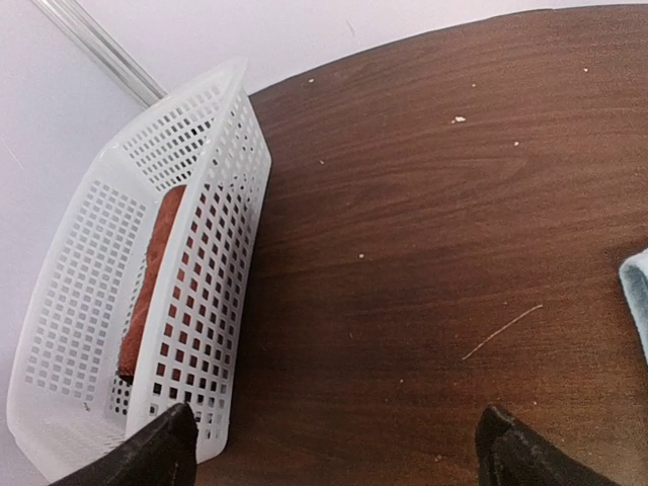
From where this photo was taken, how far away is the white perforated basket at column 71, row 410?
Approximately 25.3 cm.
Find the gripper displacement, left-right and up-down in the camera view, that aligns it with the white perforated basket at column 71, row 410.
27.0 cm left, 16.4 cm down.
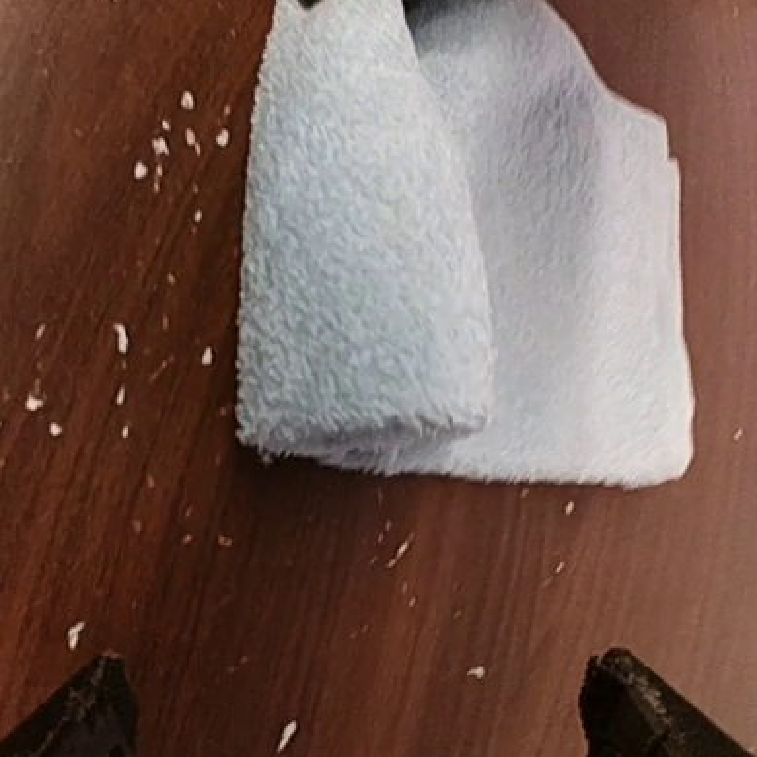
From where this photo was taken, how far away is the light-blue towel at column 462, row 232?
Approximately 13.5 cm.
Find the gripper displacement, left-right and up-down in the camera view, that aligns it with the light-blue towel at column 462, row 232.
2.1 cm right, 5.3 cm up.
